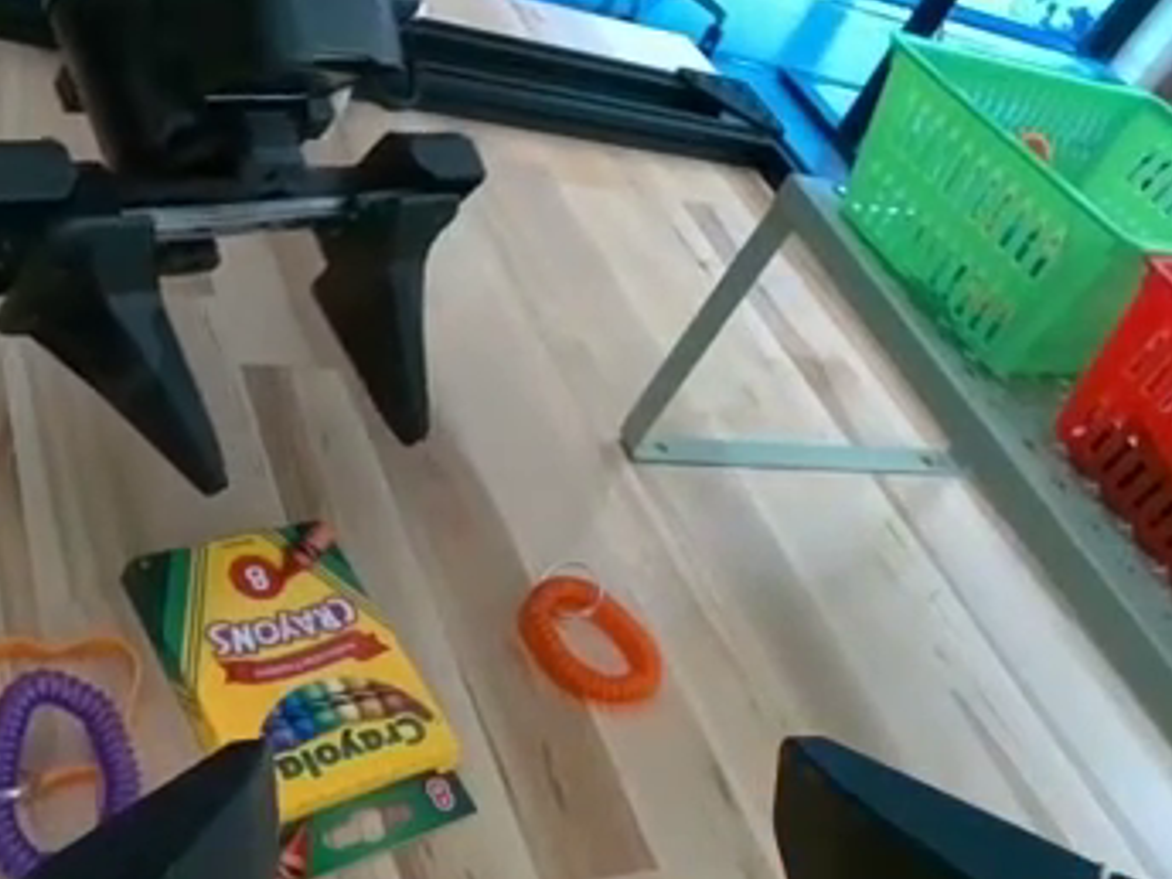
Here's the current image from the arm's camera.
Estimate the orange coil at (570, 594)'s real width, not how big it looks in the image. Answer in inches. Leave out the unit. 2.2
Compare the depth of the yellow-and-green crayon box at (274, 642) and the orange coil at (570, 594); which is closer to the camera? yellow-and-green crayon box
